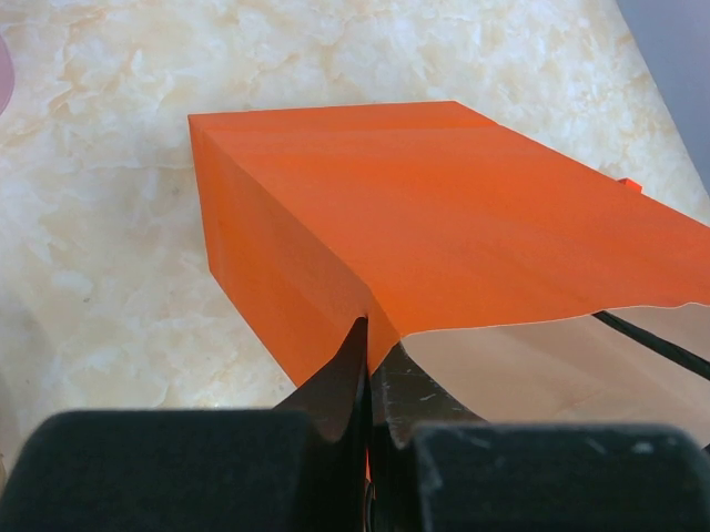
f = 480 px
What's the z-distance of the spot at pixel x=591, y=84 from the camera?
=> 535 mm
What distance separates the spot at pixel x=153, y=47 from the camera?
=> 375 mm
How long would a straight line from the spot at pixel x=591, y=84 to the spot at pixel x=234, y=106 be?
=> 402 mm
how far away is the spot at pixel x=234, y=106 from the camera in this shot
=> 393 mm
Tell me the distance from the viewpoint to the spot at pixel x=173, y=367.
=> 360 mm
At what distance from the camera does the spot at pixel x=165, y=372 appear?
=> 359 mm
